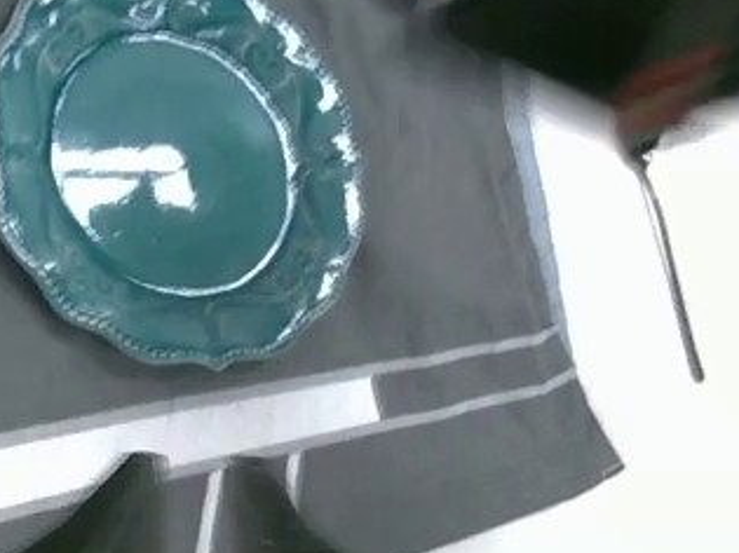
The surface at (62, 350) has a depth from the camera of 39.9 cm.
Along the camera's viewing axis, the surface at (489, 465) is 54.7 cm out.
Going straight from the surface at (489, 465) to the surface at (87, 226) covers 27.4 cm.
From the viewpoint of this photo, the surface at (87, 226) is 41.7 cm away.
